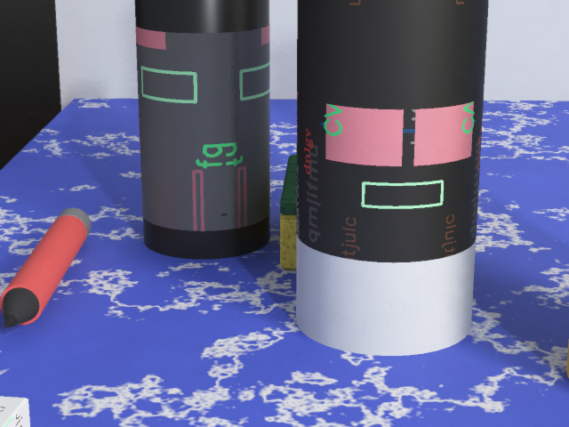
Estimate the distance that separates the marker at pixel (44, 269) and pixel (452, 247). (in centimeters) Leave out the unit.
18.3
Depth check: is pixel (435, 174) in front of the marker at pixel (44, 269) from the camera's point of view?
yes
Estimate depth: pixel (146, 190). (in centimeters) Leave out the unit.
57.9
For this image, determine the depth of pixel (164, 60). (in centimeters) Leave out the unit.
54.7
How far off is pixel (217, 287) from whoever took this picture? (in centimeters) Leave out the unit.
53.3
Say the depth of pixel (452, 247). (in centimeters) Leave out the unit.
45.5
